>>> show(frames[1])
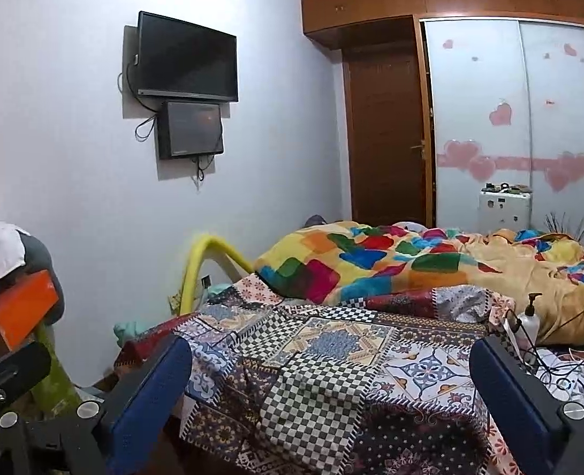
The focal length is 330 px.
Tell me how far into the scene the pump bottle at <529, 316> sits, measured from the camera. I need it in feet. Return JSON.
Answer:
{"result_ft": 2.2}
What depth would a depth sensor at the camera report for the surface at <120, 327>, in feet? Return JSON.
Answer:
{"result_ft": 3.9}
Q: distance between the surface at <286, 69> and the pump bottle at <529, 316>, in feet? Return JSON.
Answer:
{"result_ft": 8.1}
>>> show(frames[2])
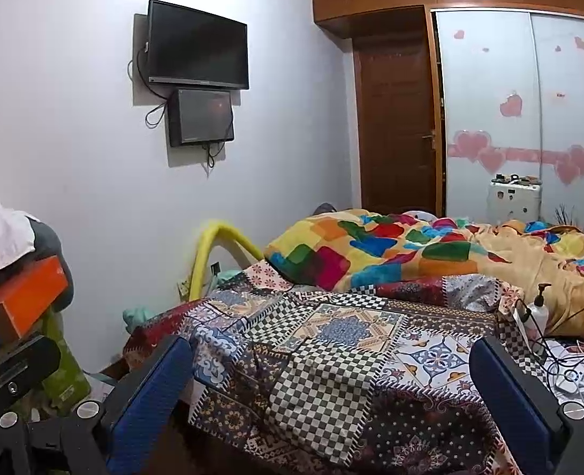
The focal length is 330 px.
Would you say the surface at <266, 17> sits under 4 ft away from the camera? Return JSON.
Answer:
{"result": false}
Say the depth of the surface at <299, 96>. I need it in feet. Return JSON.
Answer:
{"result_ft": 8.1}
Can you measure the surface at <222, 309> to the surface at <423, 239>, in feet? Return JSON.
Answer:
{"result_ft": 2.9}
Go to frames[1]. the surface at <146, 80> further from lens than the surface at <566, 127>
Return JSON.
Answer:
{"result": false}
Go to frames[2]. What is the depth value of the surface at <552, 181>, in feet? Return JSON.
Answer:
{"result_ft": 6.2}
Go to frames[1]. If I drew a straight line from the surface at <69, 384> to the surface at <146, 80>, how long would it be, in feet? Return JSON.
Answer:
{"result_ft": 4.1}
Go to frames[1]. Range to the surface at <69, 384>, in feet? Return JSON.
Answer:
{"result_ft": 2.3}
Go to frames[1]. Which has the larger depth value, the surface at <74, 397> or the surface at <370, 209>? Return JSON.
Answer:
{"result": "surface at <370, 209>"}
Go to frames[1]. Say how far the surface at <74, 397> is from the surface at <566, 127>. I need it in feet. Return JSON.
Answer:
{"result_ft": 10.3}
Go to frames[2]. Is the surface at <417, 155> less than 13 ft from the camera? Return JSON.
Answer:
{"result": true}
